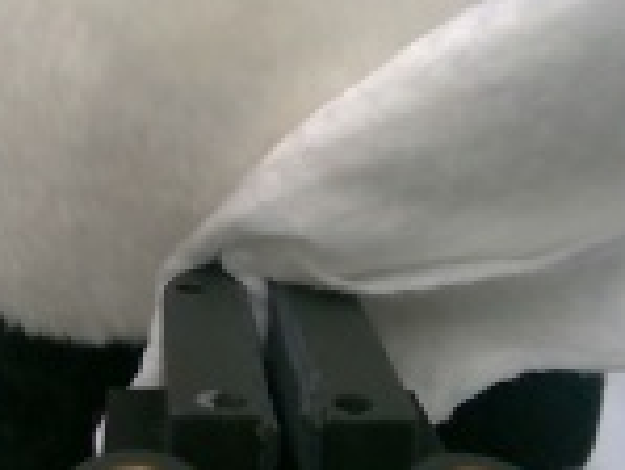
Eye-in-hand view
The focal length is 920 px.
Where along the depth axis is the white wipe seen at (488, 186), counting from the camera? Round it. Answer in a sentence.
=> The white wipe seen at (488, 186) sits 11 cm from the camera.
Guess how far the spot at (182, 144) is from the lens. Round it. Answer in a sentence.
=> The distance between the lens and the spot at (182, 144) is 12 cm.
How far does the camera sit from the spot at (220, 14)? Round it. Answer in a sentence.
=> The distance from the camera to the spot at (220, 14) is 13 cm.
What's the length of the vector from the spot at (182, 144) to the white wipe seen at (488, 186)? Round it. Answer in a sentence.
=> distance from the spot at (182, 144) to the white wipe seen at (488, 186) is roughly 4 cm
Compute the depth of the spot at (207, 287) in camera coordinates. Round it. Answer in a sentence.
=> From the viewpoint of this photo, the spot at (207, 287) is 11 cm away.
Guess how far the spot at (312, 207) is from the lens. Round it. Use a full sentence.
=> The camera's distance to the spot at (312, 207) comes out to 11 cm.
Order the spot at (186, 304) and the spot at (27, 144) by distance to the camera: which is closest? Answer in a sentence.
=> Measured from the camera, the closer of the spot at (186, 304) and the spot at (27, 144) is the spot at (186, 304).
how far apart the spot at (312, 207) and the spot at (73, 224)
Round it. Answer in a sentence.
=> The Euclidean distance from the spot at (312, 207) to the spot at (73, 224) measures 4 cm.
